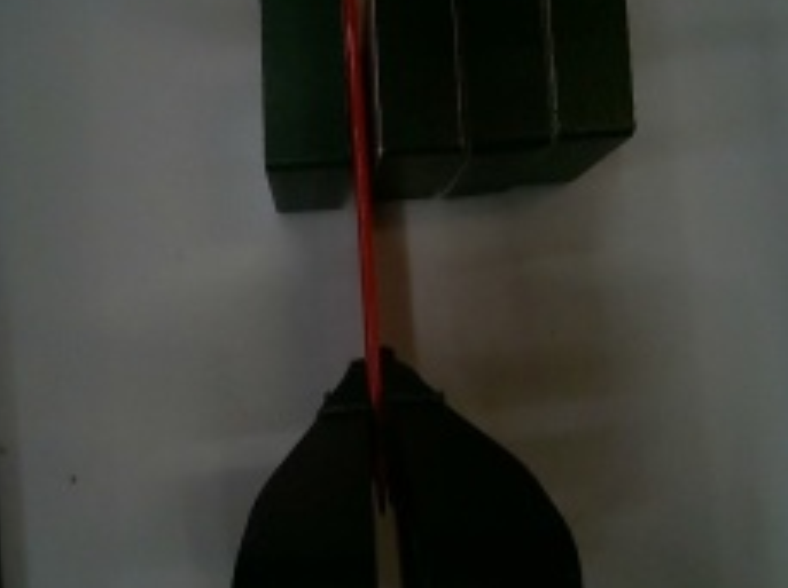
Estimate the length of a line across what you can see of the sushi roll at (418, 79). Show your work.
Actual size ≈ 1.8 cm
Opposite edges: (374, 82), (457, 78)
Apparent size = √((457 − 374)² + (82 − 78)²) = 83 px
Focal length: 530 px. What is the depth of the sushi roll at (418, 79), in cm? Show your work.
Depth = focal length × actual size / apparent size = 530 × 1.8 / 83 = 11.5 cm
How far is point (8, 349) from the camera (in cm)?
14.2
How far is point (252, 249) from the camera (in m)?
0.143
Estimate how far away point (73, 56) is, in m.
0.142
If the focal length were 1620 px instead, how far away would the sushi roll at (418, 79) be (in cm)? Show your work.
Depth = focal length × actual size / apparent size = 1620 × 1.8 / 83 = 35.1 cm
